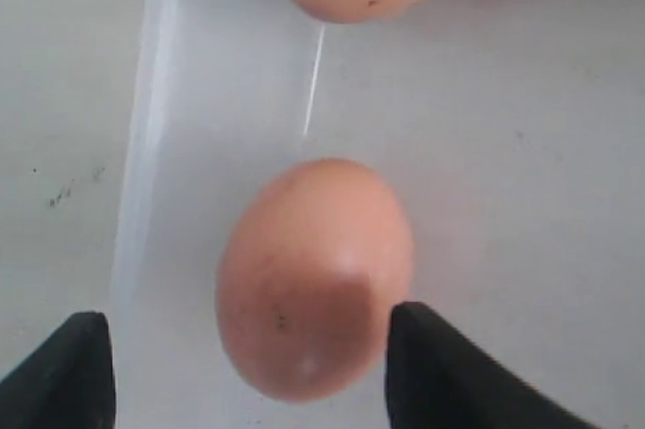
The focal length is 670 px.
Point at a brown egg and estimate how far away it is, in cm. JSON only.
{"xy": [315, 272], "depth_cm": 13.4}
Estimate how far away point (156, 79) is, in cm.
21.8
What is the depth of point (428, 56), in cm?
16.1
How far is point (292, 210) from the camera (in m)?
0.138
